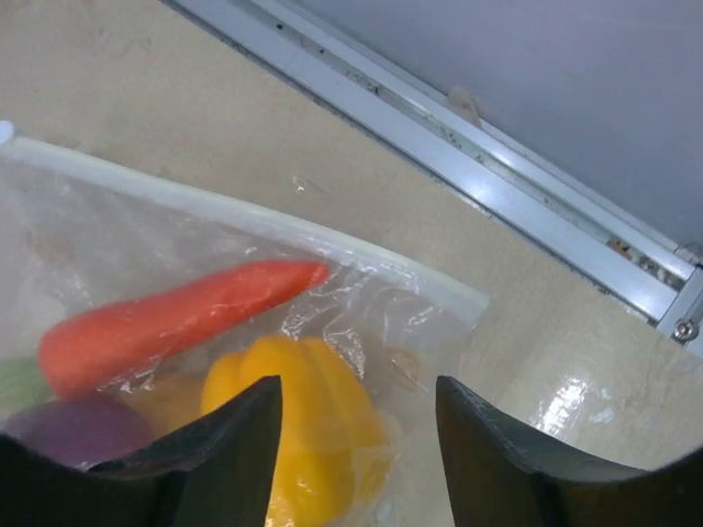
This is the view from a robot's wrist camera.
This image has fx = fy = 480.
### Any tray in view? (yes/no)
No

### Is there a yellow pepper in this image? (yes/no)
Yes

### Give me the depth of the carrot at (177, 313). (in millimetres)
Maybe 232 millimetres.

